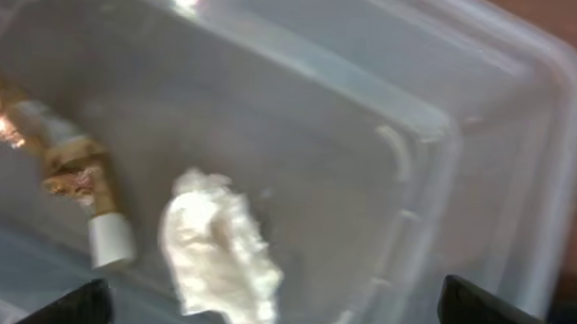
Can you measure the gold-brown wrapper at pixel (34, 141) to the crumpled white tissue at pixel (220, 252)? I need it in inches. Tell me briefly. -> Roughly 4.7 inches in a straight line.
Tell me the distance from the viewpoint to the crumpled white tissue at pixel (220, 252). I need it in inches. Tell me briefly. -> Looks like 6.5 inches.
From the viewpoint of this shot, is the surface at (95, 112) under 12 inches away? Answer yes or no. -> yes
What's the distance from my viewpoint to the gold-brown wrapper at pixel (34, 141)? I need it in inches. Tell me briefly. -> Approximately 7.1 inches.
Find the distance between the surface at (106, 163) and the camera. I need it in inches. Tell me briefly. -> Around 7.7 inches.
